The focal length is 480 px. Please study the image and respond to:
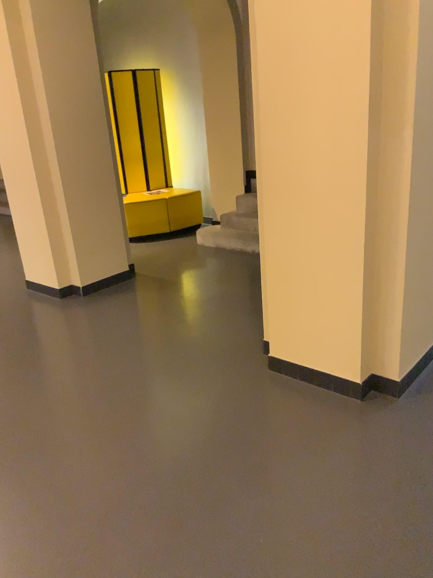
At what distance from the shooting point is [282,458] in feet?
6.66

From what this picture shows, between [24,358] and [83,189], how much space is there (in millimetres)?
1546

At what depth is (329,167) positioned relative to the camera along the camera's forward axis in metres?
2.12

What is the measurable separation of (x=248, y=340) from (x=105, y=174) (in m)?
1.99

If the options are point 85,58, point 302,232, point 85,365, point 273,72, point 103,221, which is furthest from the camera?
point 103,221

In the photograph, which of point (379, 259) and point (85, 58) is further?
point (85, 58)

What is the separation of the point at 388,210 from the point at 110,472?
64.6 inches

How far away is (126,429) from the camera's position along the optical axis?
231 centimetres

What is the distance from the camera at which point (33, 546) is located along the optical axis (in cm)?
170

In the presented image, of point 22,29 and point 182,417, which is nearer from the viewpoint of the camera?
point 182,417

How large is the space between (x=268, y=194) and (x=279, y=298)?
1.77 ft

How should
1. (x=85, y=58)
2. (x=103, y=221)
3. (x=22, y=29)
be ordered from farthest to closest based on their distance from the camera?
(x=103, y=221) > (x=85, y=58) > (x=22, y=29)

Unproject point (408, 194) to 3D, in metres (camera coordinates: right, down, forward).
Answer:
(0.82, -0.38, 2.06)

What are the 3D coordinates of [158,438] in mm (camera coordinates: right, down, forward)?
(-266, 717, 2223)

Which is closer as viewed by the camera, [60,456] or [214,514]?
[214,514]

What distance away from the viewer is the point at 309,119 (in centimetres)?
212

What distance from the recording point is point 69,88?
3.71m

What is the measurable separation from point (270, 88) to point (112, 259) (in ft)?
8.34

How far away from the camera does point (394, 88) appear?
1.95m

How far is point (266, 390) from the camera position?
8.32 feet

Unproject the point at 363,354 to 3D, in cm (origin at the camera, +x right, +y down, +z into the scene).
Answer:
(72, 35, 233)

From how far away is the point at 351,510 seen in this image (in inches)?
68.4

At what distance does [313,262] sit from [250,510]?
1.14 meters
